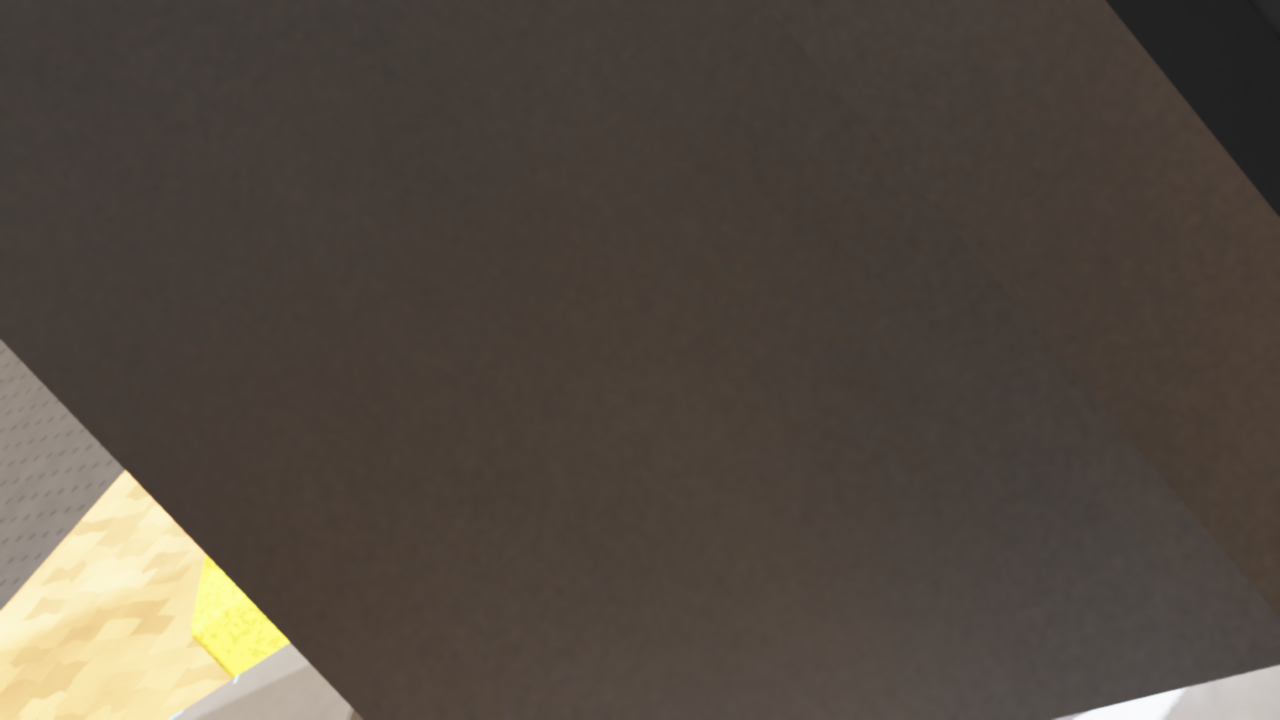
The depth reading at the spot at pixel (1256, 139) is 58.9 cm.
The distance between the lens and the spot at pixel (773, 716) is 78.5 cm.
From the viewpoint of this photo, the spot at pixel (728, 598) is 76.5 cm away.
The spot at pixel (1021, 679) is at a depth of 73.9 cm.
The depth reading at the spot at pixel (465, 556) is 79.7 cm.
